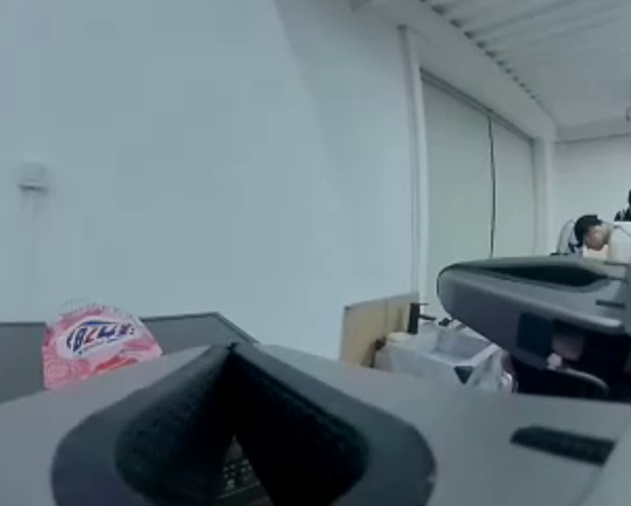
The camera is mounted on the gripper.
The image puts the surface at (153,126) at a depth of 0.91 meters.
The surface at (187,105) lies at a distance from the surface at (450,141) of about 2.18 meters.
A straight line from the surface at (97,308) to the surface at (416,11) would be 2.33 meters long.
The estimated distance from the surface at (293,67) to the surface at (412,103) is 0.90 meters.
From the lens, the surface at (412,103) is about 1.82 meters away.
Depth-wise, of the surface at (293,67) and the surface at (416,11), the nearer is the surface at (293,67).
